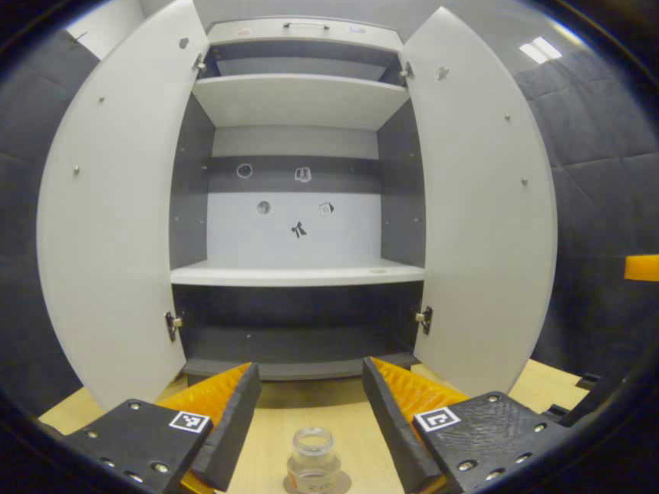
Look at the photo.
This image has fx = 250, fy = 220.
Prompt: camera to the point at (357,196) distance pls
Report lengths in millimetres. Roughly is fine. Digits only.
Response: 705

Prompt: So how far away from us is the point at (146,294) in this picture? Report lengths in millimetres. Roughly is fine. Digits only.
Response: 283

Prompt: Find the real distance, not the image one, between the point at (246,65) and the point at (357,196). Report lengths in millimetres. Roughly is fine. Digits only.
Response: 564

Prompt: Can you tell me whether the point at (429,180) or the point at (380,290) is closer to the camera?
Response: point at (429,180)

Prompt: Give the depth of the point at (246,65) relative to the camera. Report lengths in millimetres. Roughly is fine. Digits only.
Response: 483

Prompt: Compute the depth of the point at (311,400) in camera coordinates. Report lengths in millimetres. Roughly is fine. Digits only.
Response: 469

